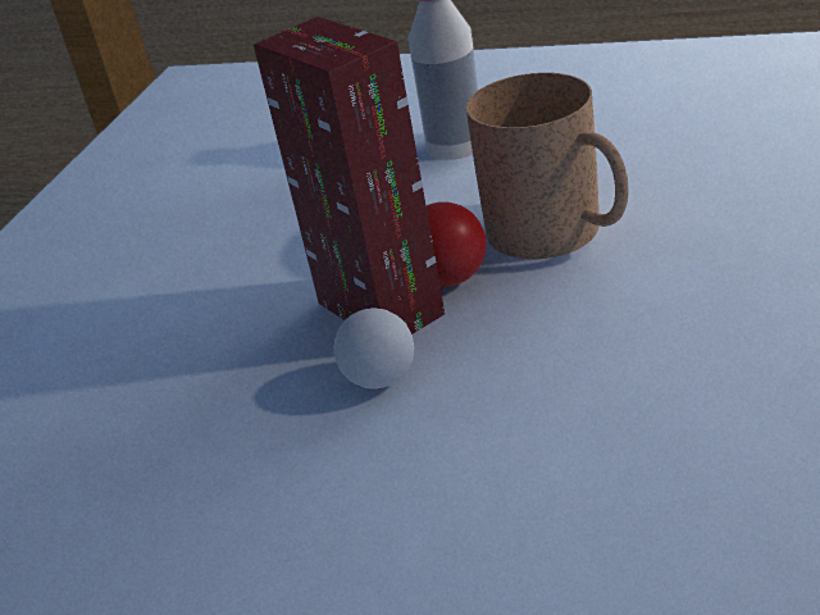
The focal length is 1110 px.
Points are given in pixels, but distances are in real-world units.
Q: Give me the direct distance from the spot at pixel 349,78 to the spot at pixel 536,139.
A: 179 mm
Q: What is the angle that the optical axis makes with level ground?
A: 34 deg
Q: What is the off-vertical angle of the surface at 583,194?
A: 1 deg
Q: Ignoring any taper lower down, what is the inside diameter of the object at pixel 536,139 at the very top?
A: 94 mm
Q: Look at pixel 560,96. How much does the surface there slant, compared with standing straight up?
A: 0 deg
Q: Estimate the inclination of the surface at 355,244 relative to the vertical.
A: 0 deg
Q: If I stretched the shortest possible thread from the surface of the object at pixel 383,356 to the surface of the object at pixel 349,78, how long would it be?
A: 7 mm
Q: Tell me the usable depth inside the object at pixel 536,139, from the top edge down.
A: 114 mm
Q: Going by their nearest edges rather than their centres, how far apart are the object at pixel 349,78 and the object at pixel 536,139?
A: 84 mm
